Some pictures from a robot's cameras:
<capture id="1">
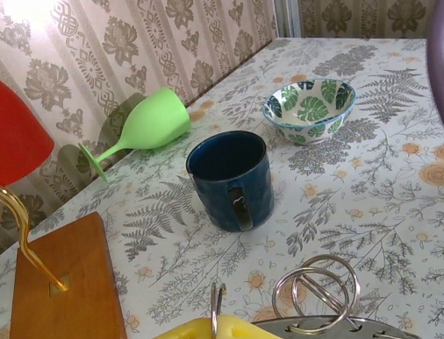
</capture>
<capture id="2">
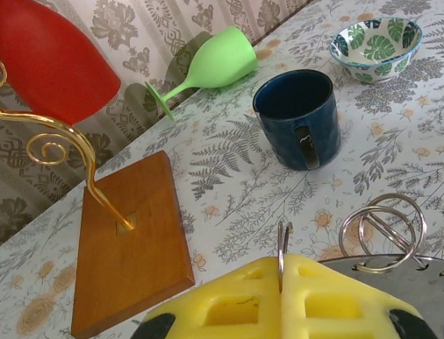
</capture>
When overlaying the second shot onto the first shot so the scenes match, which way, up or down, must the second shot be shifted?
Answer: down
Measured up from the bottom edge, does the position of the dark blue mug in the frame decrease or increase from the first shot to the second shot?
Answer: increase
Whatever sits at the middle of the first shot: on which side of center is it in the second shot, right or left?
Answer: right
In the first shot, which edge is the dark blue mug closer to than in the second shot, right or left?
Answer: left
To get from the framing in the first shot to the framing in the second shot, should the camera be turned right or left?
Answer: left
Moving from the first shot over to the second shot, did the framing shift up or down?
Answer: down
